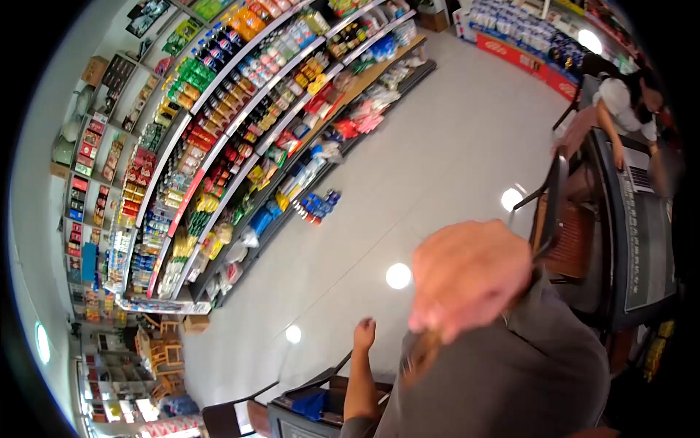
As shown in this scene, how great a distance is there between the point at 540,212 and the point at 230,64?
5.639 ft

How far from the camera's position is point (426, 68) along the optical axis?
5.317 ft

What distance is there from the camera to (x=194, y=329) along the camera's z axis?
2006 mm

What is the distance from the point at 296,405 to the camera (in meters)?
0.62

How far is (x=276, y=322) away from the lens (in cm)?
194.1

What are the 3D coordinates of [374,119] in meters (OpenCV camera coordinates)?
(0.201, -0.853, 1.648)

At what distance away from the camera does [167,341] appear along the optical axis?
2.10 meters

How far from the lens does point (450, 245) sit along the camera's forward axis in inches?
5.48

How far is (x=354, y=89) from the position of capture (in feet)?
4.95

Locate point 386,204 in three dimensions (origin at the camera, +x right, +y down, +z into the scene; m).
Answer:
(0.329, -0.187, 1.944)

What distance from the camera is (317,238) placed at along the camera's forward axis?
1813mm

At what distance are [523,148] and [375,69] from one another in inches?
56.68

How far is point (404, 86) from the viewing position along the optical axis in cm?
167.1

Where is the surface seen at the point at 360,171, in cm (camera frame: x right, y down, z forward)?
(9.4, -46.6, 187.4)
